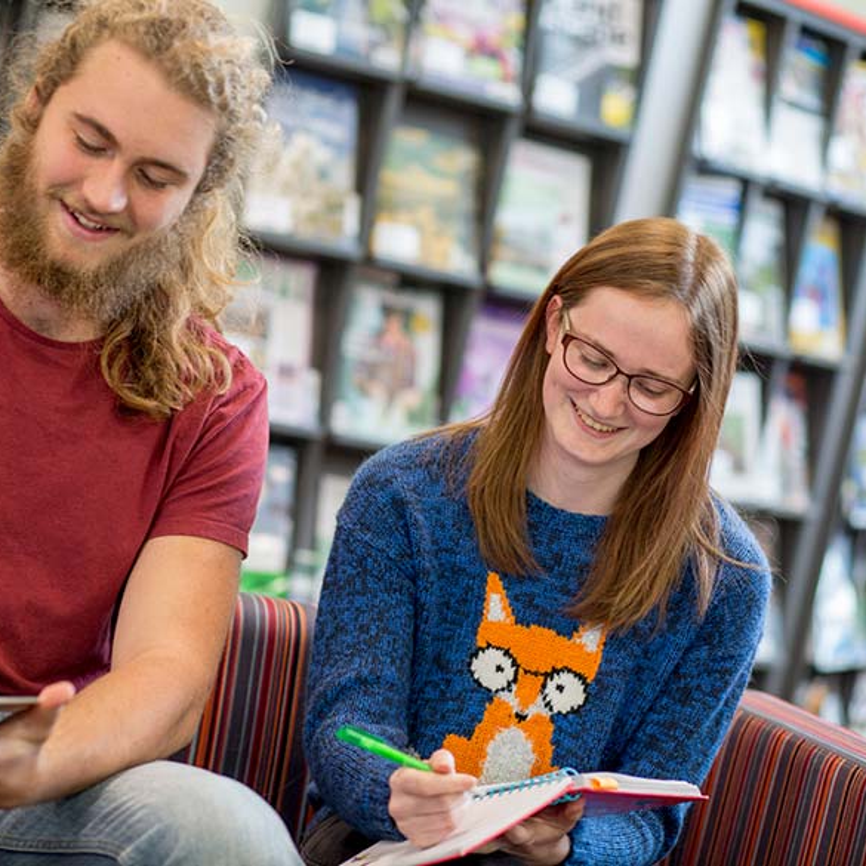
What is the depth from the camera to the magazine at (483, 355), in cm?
391.8
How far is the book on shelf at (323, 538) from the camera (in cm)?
367.8
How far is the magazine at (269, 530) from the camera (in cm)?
357.8
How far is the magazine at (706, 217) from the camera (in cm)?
420.7
